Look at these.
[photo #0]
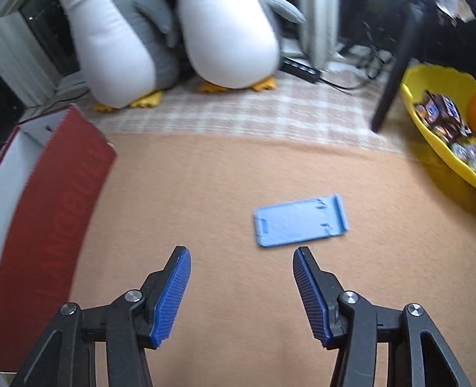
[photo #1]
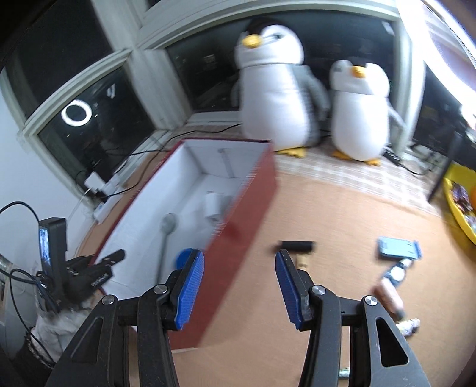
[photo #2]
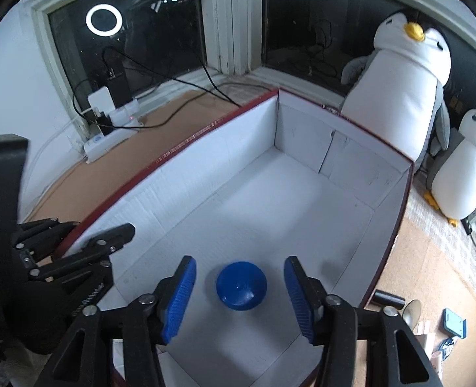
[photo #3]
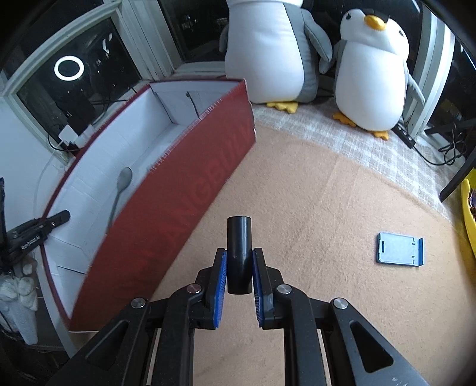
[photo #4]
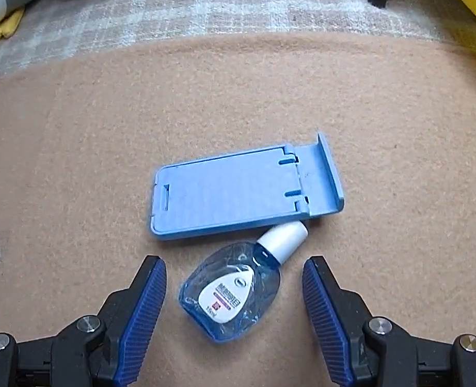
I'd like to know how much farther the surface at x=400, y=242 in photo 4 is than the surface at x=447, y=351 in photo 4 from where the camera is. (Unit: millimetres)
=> Approx. 55mm
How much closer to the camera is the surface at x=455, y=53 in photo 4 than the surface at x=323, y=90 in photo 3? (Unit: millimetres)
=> 148mm
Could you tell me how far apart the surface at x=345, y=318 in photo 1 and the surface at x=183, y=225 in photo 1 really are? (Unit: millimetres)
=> Approx. 316mm
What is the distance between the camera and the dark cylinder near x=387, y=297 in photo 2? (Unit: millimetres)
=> Approx. 157mm
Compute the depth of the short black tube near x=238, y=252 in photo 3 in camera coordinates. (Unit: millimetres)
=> Approx. 110mm
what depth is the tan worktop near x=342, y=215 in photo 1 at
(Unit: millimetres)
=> Approx. 266mm
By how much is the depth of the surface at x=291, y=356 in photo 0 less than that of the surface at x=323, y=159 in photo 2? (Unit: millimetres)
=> 108mm
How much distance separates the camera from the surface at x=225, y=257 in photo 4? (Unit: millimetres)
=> Approx. 120mm
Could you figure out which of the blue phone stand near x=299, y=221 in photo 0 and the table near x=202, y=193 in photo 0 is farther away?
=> The table
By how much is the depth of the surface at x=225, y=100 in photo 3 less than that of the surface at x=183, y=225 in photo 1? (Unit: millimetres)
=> 182mm
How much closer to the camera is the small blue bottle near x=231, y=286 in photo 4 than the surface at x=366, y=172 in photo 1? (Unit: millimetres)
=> 188mm
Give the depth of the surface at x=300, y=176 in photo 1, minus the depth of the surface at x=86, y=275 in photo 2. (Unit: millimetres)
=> 243mm
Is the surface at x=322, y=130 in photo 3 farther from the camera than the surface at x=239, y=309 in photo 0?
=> Yes
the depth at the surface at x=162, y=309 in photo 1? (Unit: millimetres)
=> Approx. 65mm
